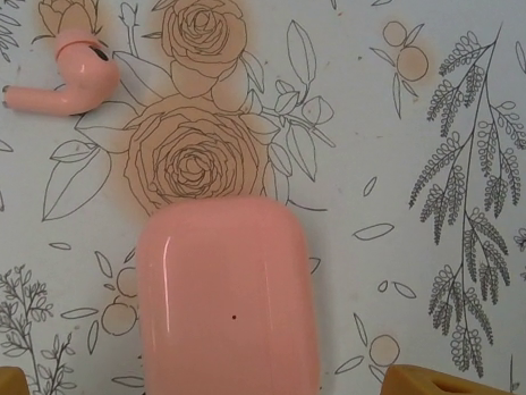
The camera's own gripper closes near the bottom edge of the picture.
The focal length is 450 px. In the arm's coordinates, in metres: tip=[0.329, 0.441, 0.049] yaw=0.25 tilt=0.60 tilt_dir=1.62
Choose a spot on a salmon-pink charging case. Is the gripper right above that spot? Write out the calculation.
Salmon-pink charging case: at (230, 358)
Spot straight below the gripper: (199, 377)
Offset right in the picture ≈ 0.007 m
Offset up in the picture ≈ 0.004 m
Picture right, in the arm's axes = (cos(yaw), sin(yaw)) = (cos(0.25), sin(0.25)) = (0.969, 0.247)
Picture up, in the arm's axes = (-sin(yaw), cos(yaw)) = (-0.247, 0.969)
Move = offset right * picture right + offset up * picture up = 0.007 * (0.969, 0.247) + 0.004 * (-0.247, 0.969) = (0.006, 0.006) m
New position = tip + move = (0.329, 0.441) + (0.006, 0.006) = (0.335, 0.447) m
Length of the move = sqrt(0.006^2 + 0.006^2) = 0.008 m
Lined up (within 0.02 m)? 0.008 < 0.02, so yes
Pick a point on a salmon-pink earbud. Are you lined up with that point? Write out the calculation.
Salmon-pink earbud: at (90, 73)
Spot straight below the gripper: (199, 377)
Offset right in the picture ≈ -0.028 m
Offset up in the picture ≈ 0.076 m
Picture right, in the arm's axes = (cos(yaw), sin(yaw)) = (cos(0.25), sin(0.25)) = (0.969, 0.247)
Picture up, in the arm's axes = (-sin(yaw), cos(yaw)) = (-0.247, 0.969)
Move = offset right * picture right + offset up * picture up = -0.028 * (0.969, 0.247) + 0.076 * (-0.247, 0.969) = (-0.046, 0.067) m
New position = tip + move = (0.329, 0.441) + (-0.046, 0.067) = (0.283, 0.508) m
Length of the move = sqrt((-0.046)^2 + 0.067^2) = 0.081 m
Lined up (within 0.02 m)? 0.081 >= 0.02, so no
